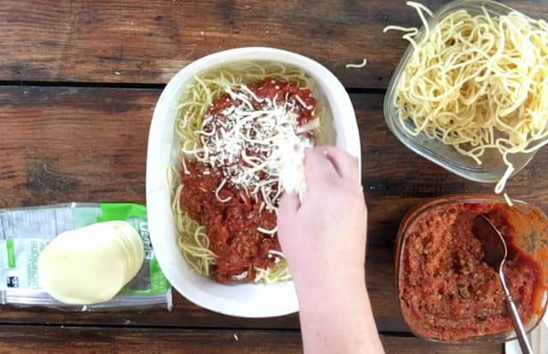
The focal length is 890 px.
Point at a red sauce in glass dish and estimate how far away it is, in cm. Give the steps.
Pixel: (462, 275)
Edge pixels: (406, 239), (529, 318)
Apparent size = √((529 - 406)² + (318 - 239)²) = 146 px
Real size ≈ 17.5 cm
Depth = focal length · real size / apparent size = 890 · 17.5 / 146 = 106.7 cm
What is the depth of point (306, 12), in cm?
106.6
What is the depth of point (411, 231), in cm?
104.4
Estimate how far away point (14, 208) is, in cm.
109.0
